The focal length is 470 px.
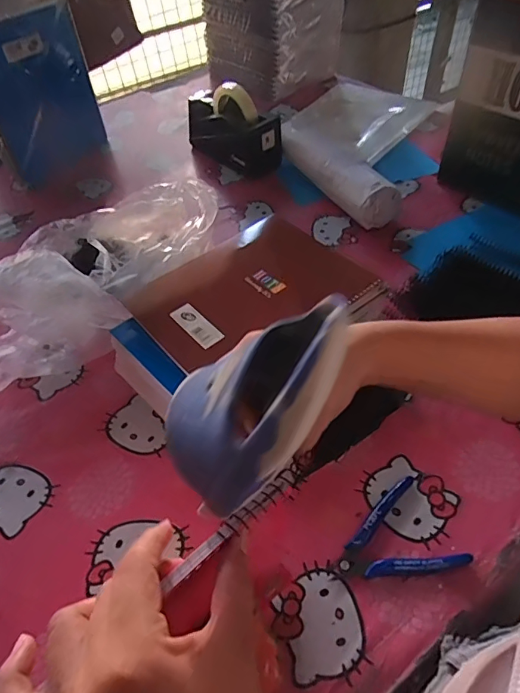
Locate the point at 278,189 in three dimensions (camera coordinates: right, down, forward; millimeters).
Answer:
(32, -267, 796)

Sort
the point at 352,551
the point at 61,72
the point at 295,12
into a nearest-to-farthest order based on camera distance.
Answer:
the point at 352,551, the point at 61,72, the point at 295,12

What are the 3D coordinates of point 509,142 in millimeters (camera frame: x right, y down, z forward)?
(363, -297, 681)

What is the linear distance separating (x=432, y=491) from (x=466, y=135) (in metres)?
0.56

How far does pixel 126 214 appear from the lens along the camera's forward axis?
709 mm

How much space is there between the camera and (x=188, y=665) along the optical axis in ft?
0.61

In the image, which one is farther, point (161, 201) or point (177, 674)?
point (161, 201)

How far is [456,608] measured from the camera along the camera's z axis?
393 mm

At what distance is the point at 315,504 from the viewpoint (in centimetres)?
45.7

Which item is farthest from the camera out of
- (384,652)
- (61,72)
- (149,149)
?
(149,149)

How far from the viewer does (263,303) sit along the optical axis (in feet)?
1.80

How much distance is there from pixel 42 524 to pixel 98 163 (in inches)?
29.31

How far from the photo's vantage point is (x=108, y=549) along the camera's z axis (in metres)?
0.45

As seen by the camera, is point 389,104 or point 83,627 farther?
point 389,104

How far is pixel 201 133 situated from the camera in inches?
36.79

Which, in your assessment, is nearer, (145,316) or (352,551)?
(352,551)

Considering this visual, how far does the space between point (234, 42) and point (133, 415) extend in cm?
99.0

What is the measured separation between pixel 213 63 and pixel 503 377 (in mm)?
1188

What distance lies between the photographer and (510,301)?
0.61 m

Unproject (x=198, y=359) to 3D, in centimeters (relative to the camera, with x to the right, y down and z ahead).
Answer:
(-6.5, 1.4, 49.5)

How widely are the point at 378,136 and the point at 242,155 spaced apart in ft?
1.01

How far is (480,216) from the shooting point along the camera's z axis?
727 mm

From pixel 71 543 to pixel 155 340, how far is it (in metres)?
0.22
